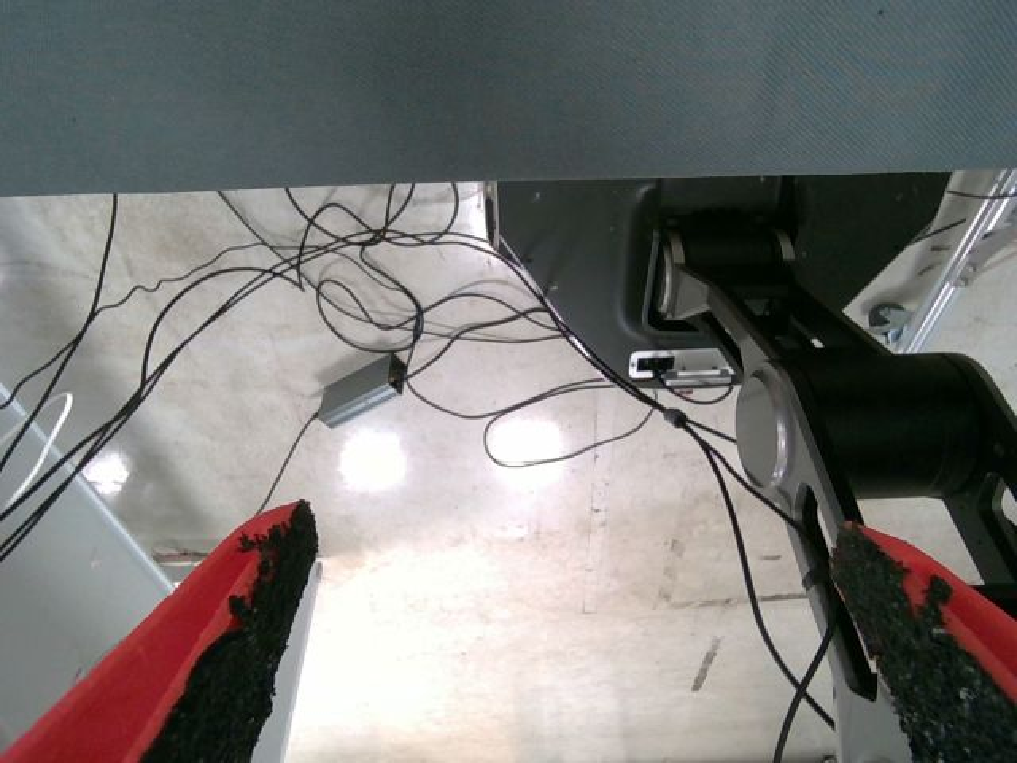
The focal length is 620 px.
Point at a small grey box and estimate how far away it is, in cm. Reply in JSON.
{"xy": [363, 390], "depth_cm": 135.1}
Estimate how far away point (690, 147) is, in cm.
17.7
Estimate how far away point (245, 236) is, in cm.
115.9
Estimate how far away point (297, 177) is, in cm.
17.8
